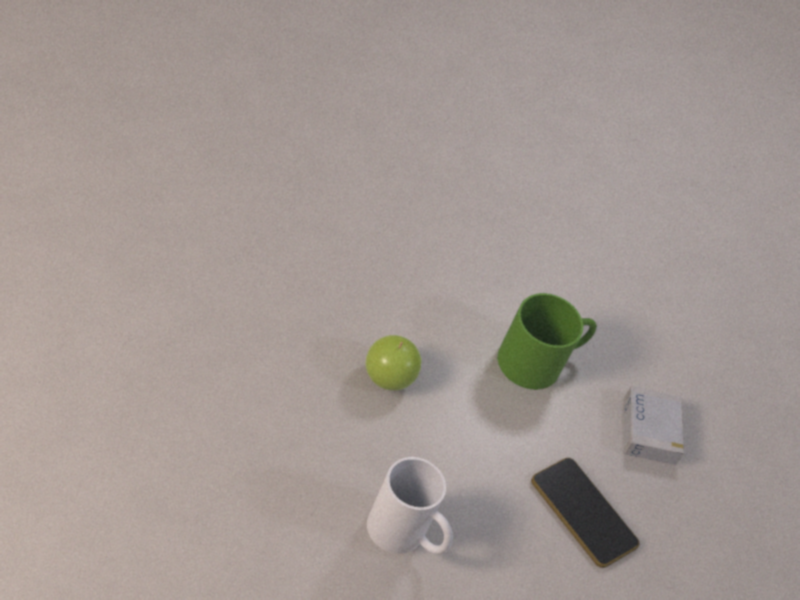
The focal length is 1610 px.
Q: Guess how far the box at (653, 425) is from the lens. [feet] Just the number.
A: 6.7
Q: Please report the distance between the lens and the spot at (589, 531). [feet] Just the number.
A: 6.4
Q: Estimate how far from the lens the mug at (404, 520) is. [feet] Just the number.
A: 6.0
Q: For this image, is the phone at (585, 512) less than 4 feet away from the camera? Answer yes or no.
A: no
